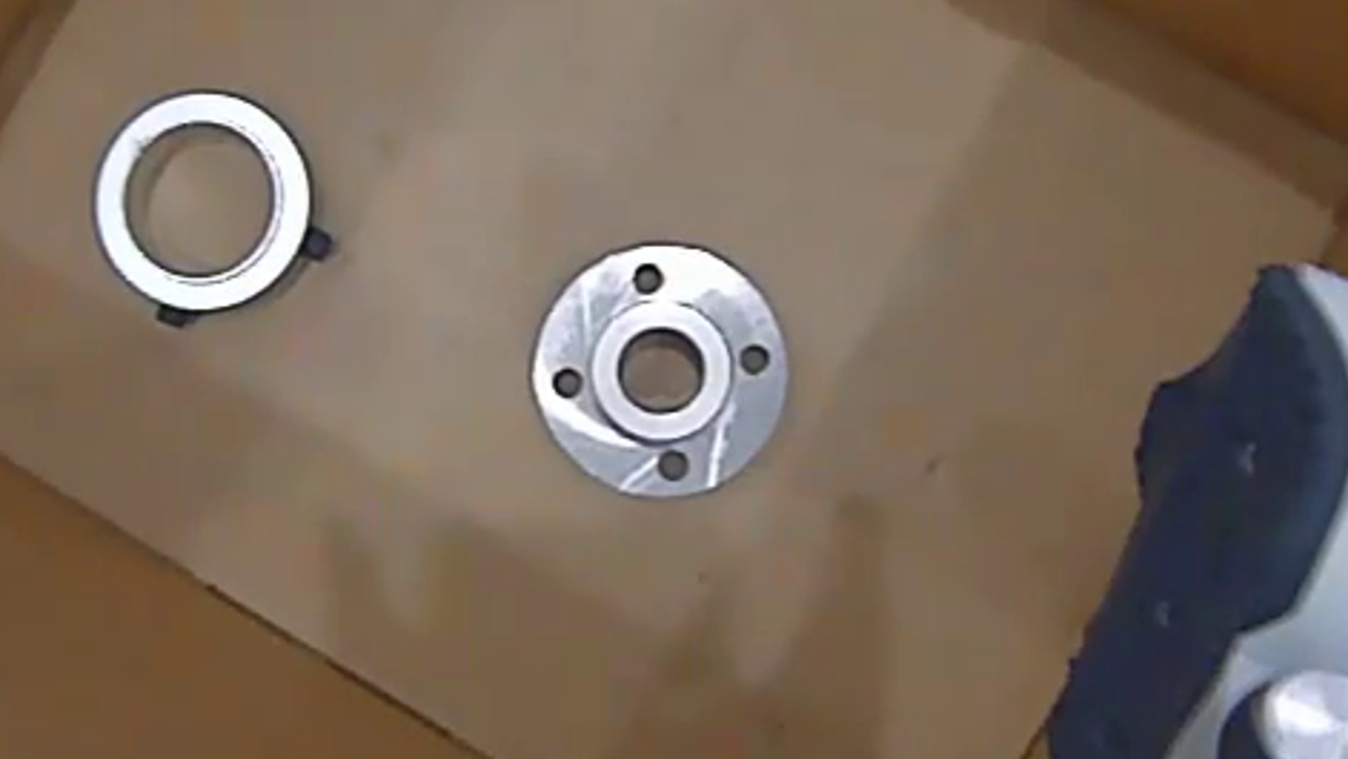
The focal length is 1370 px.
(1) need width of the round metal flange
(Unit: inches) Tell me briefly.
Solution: It's about 2.3 in across.
